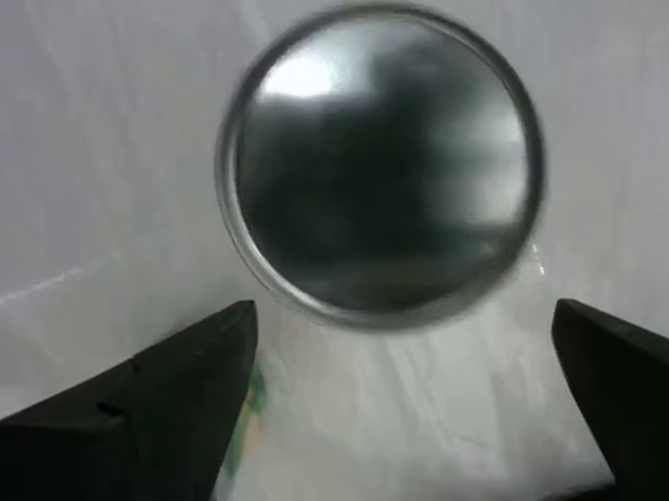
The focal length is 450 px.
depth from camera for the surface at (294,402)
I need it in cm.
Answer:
22.4
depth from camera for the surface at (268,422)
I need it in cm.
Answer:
22.8
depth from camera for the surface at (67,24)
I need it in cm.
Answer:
19.8
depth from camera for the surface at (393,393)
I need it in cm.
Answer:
21.5
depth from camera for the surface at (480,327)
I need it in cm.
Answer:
20.1
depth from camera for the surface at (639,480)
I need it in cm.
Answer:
7.5
